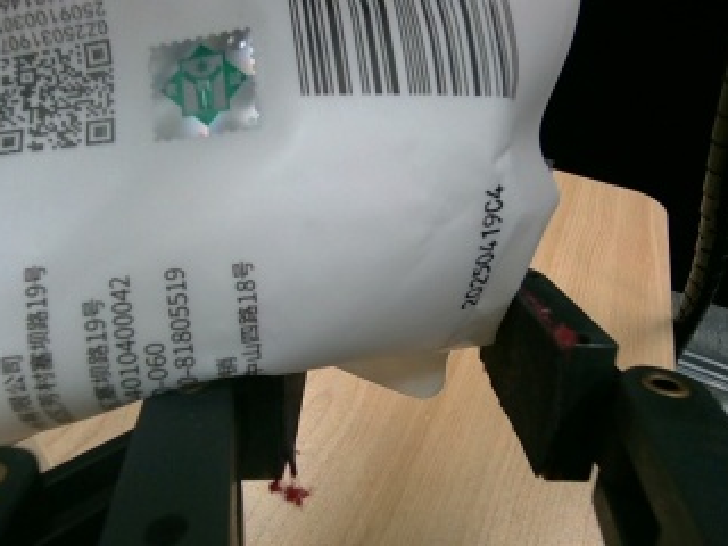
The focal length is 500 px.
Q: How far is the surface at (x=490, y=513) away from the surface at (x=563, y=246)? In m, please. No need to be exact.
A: Looks like 0.19m.
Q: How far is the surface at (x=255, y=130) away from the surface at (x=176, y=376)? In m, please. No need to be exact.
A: Looks like 0.03m.
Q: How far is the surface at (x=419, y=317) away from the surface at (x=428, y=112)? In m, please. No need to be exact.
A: Looks like 0.03m.
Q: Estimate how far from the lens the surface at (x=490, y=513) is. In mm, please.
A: It's roughly 174mm from the lens.
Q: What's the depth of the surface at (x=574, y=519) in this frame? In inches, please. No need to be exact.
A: Around 7in.
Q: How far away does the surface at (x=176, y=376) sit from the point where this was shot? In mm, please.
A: The surface at (x=176, y=376) sits about 62mm away.
